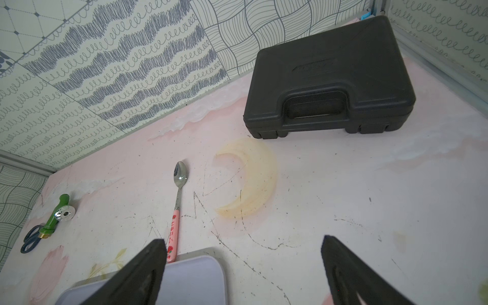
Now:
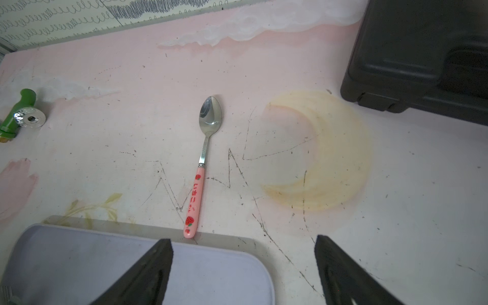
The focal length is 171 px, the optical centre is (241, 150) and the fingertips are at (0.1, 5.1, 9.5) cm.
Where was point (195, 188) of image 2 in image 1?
[173, 225]
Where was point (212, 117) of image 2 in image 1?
[180, 174]
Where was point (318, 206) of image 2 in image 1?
[250, 211]
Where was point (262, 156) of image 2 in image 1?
[214, 190]
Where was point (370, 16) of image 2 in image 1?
[248, 93]
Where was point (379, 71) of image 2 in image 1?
[255, 120]
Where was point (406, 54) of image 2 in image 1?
[263, 108]
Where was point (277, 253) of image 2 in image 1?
[229, 253]
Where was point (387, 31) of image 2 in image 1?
[254, 99]
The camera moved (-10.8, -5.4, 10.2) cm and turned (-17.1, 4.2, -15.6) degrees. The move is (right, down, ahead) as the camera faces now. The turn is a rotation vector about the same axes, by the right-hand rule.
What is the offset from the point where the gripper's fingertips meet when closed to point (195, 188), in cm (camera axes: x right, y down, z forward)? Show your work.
In image 1: (173, 225)
Lens distortion: small
Corrected for the turn = (173, 225) rotated by (17.1, -4.2, 15.6) degrees = (153, 150)
Parallax in x = 153 - 195 = -42 px
Pixels from centre = 153 - 241 = -88 px
Depth = (focal length * move right - pixels from centre * move ahead) / parallax = (171 * (-10.8) - (-88) * 10.2) / (-42) = (-1846.8 - (-897.6)) / (-42) = -949.2 / (-42) = 22.6 cm
Right of the camera: about -6.1 cm
Down from the camera: about 4.8 cm
From the fingertips = (right, down, depth) - fingertips = (-6.1, 4.8, 22.6) - (0.1, 5.1, 9.5) = (-6.2, -0.3, 13.1) cm
Would closing now pinch that exact spot? no
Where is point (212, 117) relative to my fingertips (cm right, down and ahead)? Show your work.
In image 1: (180, 174)
Lens distortion: small
Corrected for the turn = (180, 174) rotated by (17.1, -4.2, 15.6) degrees = (167, 103)
Parallax in x = 167 - 212 = -45 px
Pixels from centre = 167 - 241 = -74 px
Depth = (focal length * move right - pixels from centre * move ahead) / parallax = (171 * (-10.8) - (-74) * 10.2) / (-45) = (-1846.8 - (-754.8)) / (-45) = -1092 / (-45) = 24.3 cm
Right of the camera: about -4.2 cm
Down from the camera: about -4.4 cm
From the fingertips = (right, down, depth) - fingertips = (-4.2, -4.4, 24.3) - (0.1, 5.1, 9.5) = (-4.3, -9.5, 14.8) cm
Would closing now pinch that exact spot? no
